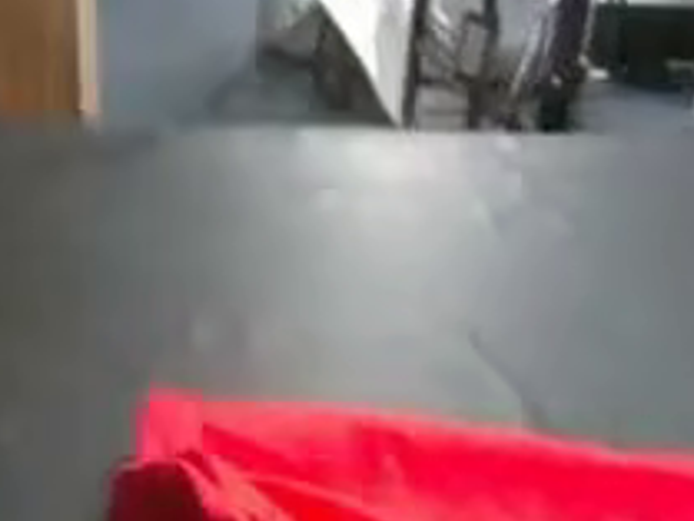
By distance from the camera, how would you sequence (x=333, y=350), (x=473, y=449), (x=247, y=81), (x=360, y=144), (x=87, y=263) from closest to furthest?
(x=473, y=449)
(x=333, y=350)
(x=87, y=263)
(x=360, y=144)
(x=247, y=81)

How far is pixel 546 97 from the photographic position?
2300mm

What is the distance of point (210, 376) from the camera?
0.35 meters

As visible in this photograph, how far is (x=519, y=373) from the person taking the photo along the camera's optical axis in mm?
375

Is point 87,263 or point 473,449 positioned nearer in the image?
point 473,449

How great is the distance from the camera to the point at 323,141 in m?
0.57

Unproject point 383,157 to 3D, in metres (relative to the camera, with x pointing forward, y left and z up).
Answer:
(0.555, -0.016, 0.050)

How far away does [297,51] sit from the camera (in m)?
3.76

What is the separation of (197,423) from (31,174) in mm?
244

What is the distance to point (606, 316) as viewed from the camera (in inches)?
16.57

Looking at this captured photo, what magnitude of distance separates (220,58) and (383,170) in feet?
11.07

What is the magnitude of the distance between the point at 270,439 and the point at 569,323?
0.16 metres

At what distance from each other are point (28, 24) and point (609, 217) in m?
0.69

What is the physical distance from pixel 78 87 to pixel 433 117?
2.39 m

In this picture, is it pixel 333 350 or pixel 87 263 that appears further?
pixel 87 263

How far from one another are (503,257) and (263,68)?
3388 mm

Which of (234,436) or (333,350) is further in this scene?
(333,350)

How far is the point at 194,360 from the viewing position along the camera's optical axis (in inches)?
14.18

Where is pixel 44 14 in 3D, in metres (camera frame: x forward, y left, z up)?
(0.998, 0.278, 0.224)

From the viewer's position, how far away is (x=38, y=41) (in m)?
1.02

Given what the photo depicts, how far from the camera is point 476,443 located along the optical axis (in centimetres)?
28.9

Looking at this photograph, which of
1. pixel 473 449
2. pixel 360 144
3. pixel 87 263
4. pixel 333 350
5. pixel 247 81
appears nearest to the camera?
pixel 473 449

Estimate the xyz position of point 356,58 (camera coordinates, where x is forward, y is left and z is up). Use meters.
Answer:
(3.449, -0.017, 0.609)
